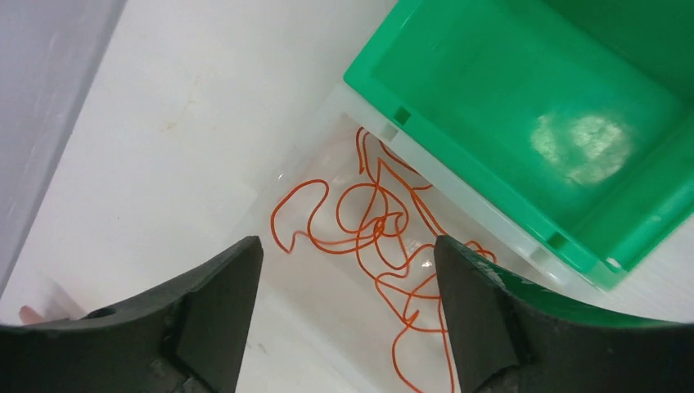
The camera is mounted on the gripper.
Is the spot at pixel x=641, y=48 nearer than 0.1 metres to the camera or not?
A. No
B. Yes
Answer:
A.
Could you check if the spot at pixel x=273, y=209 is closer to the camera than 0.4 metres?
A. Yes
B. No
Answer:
A.
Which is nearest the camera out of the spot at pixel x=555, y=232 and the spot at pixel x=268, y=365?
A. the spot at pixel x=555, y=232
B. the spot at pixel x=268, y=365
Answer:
A.
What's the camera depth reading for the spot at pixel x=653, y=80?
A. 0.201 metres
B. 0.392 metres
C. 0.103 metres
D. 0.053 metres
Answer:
A.
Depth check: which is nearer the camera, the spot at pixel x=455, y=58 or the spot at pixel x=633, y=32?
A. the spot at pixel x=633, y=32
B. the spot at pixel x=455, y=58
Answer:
A.
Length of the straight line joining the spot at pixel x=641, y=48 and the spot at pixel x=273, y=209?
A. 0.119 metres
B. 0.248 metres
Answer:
B.
